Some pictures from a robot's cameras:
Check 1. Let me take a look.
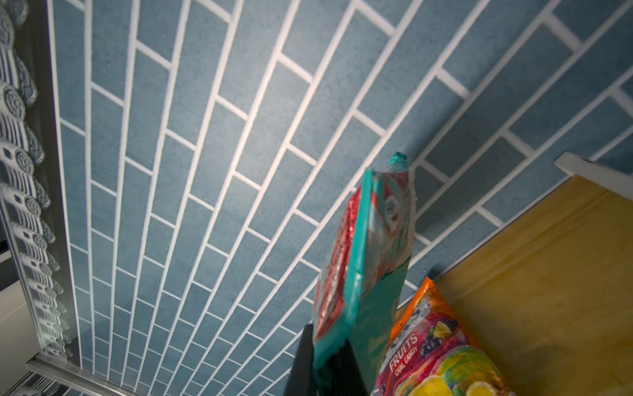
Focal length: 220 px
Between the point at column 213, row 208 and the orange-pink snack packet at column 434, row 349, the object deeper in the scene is the point at column 213, row 208.
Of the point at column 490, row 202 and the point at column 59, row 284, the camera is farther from the point at column 59, row 284.
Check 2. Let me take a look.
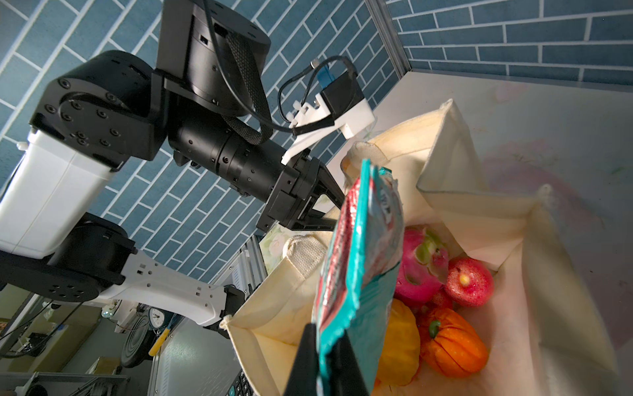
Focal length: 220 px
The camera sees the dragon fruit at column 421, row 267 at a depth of 253 mm.
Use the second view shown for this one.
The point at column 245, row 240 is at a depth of 799 mm.
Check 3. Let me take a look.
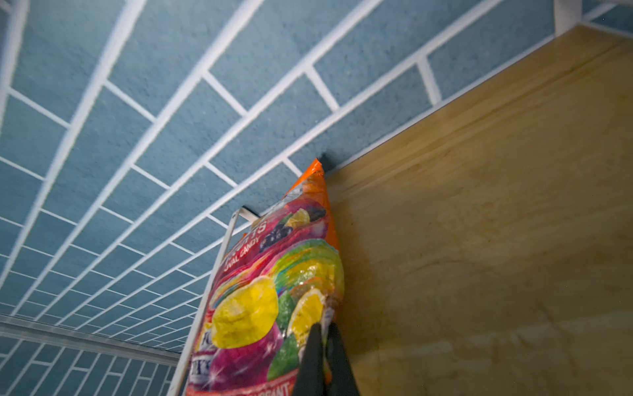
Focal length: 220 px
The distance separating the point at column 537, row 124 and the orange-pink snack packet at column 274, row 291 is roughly 158 mm.
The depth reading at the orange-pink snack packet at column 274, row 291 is 112 mm.
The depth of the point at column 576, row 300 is 74 mm.
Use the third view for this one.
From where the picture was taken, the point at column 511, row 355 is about 77 mm away.
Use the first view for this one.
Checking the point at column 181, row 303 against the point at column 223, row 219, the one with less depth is the point at column 223, row 219.
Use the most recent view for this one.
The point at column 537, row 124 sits 116 mm from the camera.
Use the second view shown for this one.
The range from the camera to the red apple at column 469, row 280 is 262 mm.
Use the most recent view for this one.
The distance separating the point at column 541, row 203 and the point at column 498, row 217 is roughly 16 mm.
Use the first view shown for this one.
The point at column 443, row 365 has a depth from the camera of 191 mm.
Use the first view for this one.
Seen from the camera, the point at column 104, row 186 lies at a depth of 301 mm.
